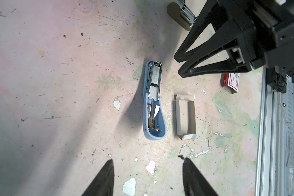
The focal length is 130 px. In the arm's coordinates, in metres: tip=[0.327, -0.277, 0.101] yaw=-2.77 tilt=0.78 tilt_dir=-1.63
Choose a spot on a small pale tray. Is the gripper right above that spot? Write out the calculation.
Small pale tray: pixel (186, 117)
Spot straight below the gripper: (119, 144)
Gap right in the picture ≈ 0.107 m
Gap up in the picture ≈ 0.032 m
Picture right, in the arm's axes = (cos(yaw), sin(yaw)) = (cos(-2.77), sin(-2.77)) = (-0.932, -0.363)
Picture up, in the arm's axes = (-sin(yaw), cos(yaw)) = (0.363, -0.932)
Move = gap right · picture right + gap up · picture up = 0.107 · (-0.932, -0.363) + 0.032 · (0.363, -0.932) = (-0.088, -0.069) m
Target = tip + move = (0.327, -0.277) + (-0.088, -0.069) = (0.239, -0.346) m
Length of the move = √((-0.088)² + (-0.069)²) = 0.112 m
Lined up (within 0.02 m)? 0.112 ≥ 0.02, so no
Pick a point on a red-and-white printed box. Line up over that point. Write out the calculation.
Red-and-white printed box: pixel (231, 82)
Spot straight below the gripper: (119, 144)
Gap right in the picture ≈ 0.213 m
Gap up in the picture ≈ 0.095 m
Picture right, in the arm's axes = (cos(yaw), sin(yaw)) = (cos(-2.77), sin(-2.77)) = (-0.932, -0.363)
Picture up, in the arm's axes = (-sin(yaw), cos(yaw)) = (0.363, -0.932)
Move = gap right · picture right + gap up · picture up = 0.213 · (-0.932, -0.363) + 0.095 · (0.363, -0.932) = (-0.164, -0.166) m
Target = tip + move = (0.327, -0.277) + (-0.164, -0.166) = (0.163, -0.443) m
Length of the move = √((-0.164)² + (-0.166)²) = 0.233 m
Lined up to begin with (within 0.02 m)? 0.233 ≥ 0.02, so no
